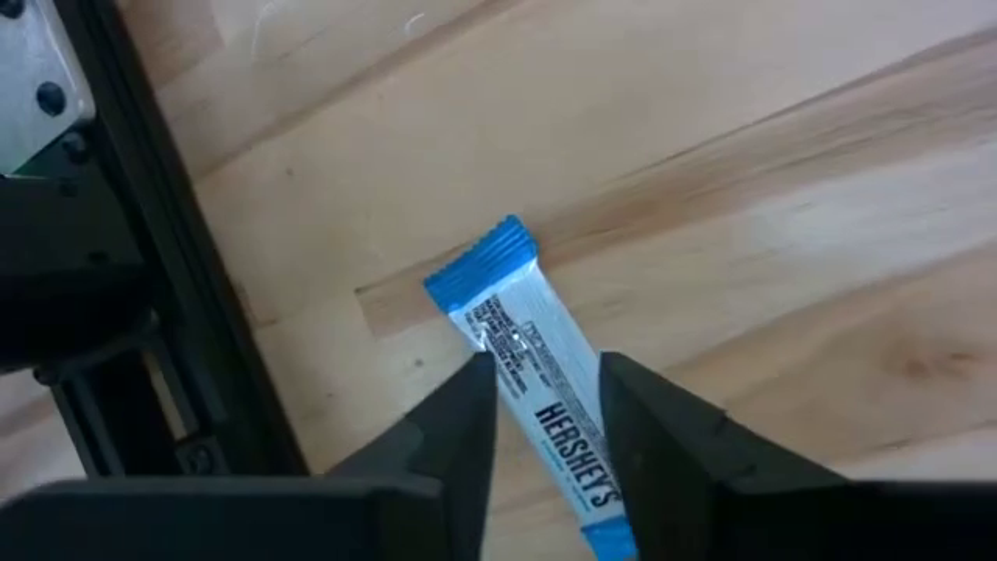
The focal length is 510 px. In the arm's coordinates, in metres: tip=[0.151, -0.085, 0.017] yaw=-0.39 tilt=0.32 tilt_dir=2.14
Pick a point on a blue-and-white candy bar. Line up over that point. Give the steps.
Blue-and-white candy bar: pixel (522, 337)
Spot straight below the gripper: (568, 338)
Error right in the picture ≈ -0.012 m
Error up in the picture ≈ 0.000 m
Picture right, in the arm's axes = (cos(yaw), sin(yaw)) = (cos(-0.39), sin(-0.39)) = (0.925, -0.380)
Picture up, in the arm's axes = (-sin(yaw), cos(yaw)) = (0.380, 0.925)
Move = error right · picture right + error up · picture up = -0.012 · (0.925, -0.380) + 0.000 · (0.380, 0.925) = (-0.011, 0.005) m
Target = tip + move = (0.151, -0.085) + (-0.011, 0.005) = (0.140, -0.080) m
Distance to move = √((-0.011)² + 0.005²) = 0.012 m
Lined up before the move (within 0.02 m)? 0.012 < 0.02, so yes
